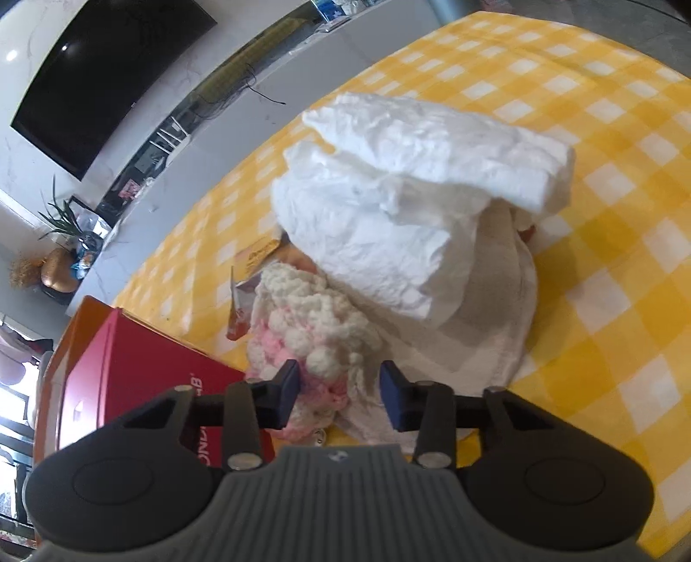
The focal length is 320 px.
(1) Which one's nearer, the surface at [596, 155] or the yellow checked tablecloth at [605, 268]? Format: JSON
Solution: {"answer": "yellow checked tablecloth at [605, 268]"}
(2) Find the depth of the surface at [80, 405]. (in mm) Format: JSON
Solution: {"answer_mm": 124}
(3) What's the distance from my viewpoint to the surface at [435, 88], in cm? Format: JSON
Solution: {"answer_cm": 26.0}
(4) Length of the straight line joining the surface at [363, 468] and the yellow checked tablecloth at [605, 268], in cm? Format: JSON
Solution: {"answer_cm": 14.9}
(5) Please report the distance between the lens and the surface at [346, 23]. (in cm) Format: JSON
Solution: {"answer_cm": 102.5}
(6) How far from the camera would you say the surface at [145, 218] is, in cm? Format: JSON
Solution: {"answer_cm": 145.8}
